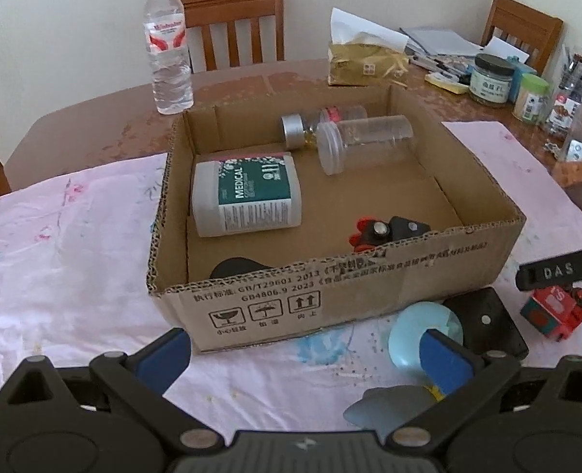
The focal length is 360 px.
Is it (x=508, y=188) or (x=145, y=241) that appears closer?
(x=145, y=241)

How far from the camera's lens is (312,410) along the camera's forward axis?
211mm

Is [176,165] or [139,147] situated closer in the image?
[176,165]

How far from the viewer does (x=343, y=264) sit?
0.199 metres

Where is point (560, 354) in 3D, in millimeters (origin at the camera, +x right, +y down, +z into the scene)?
(213, 92, 215)

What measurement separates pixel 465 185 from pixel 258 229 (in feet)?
0.588

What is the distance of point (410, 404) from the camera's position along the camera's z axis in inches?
6.85

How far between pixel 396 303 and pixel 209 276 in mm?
141

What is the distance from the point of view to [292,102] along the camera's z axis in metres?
0.376

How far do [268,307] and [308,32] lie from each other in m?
1.262

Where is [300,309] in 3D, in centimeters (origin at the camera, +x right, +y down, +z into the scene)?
(0.6, 4.5, 22.1)

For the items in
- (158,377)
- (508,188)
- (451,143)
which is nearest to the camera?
(158,377)

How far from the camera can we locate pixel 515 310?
24.9 centimetres

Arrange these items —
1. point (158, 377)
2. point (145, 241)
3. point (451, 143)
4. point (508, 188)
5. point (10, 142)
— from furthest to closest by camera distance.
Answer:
point (10, 142), point (508, 188), point (145, 241), point (451, 143), point (158, 377)

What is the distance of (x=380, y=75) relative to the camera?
0.525m

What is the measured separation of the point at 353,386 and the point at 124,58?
1310 mm

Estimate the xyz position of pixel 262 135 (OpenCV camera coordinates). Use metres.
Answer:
(-0.033, -0.114, 0.396)

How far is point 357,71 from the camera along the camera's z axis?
0.524 metres

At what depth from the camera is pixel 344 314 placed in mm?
237

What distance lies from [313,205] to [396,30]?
1270mm

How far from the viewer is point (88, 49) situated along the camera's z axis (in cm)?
102.0

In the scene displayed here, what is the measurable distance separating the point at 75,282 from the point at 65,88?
1203 mm

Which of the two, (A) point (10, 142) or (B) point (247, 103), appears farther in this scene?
(A) point (10, 142)
